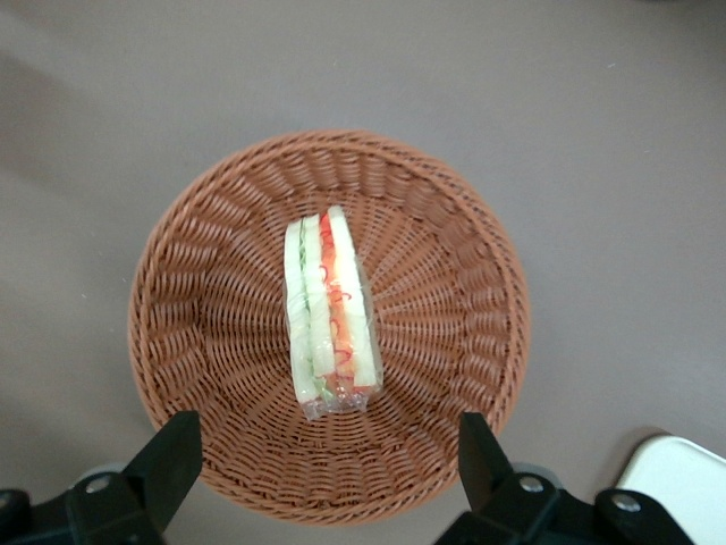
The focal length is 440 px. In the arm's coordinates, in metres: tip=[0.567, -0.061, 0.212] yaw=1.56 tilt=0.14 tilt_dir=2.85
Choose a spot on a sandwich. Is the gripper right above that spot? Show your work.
Sandwich: pixel (329, 311)
Spot straight below the gripper: (338, 365)
Error right in the picture: about -0.005 m
Error up in the picture: about 0.030 m
Picture right, in the arm's axes = (cos(yaw), sin(yaw)) = (cos(1.56), sin(1.56)) = (0.011, 1.000)
Picture up, in the arm's axes = (-sin(yaw), cos(yaw)) = (-1.000, 0.011)
Move = error right * picture right + error up * picture up = -0.005 * (0.011, 1.000) + 0.030 * (-1.000, 0.011) = (-0.030, -0.005) m
New position = tip + move = (0.567, -0.061) + (-0.030, -0.005) = (0.537, -0.066) m
Length of the move = sqrt((-0.030)^2 + (-0.005)^2) = 0.030 m
Lined up (within 0.02 m)? 0.030 >= 0.02, so no
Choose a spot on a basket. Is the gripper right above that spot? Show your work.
Basket: pixel (454, 261)
Spot straight below the gripper: (338, 365)
Error right in the picture: about 0.093 m
Error up in the picture: about 0.058 m
Picture right, in the arm's axes = (cos(yaw), sin(yaw)) = (cos(1.56), sin(1.56)) = (0.011, 1.000)
Picture up, in the arm's axes = (-sin(yaw), cos(yaw)) = (-1.000, 0.011)
Move = error right * picture right + error up * picture up = 0.093 * (0.011, 1.000) + 0.058 * (-1.000, 0.011) = (-0.057, 0.094) m
New position = tip + move = (0.567, -0.061) + (-0.057, 0.094) = (0.510, 0.033) m
Length of the move = sqrt((-0.057)^2 + 0.094^2) = 0.110 m
Lined up (within 0.02 m)? 0.110 >= 0.02, so no
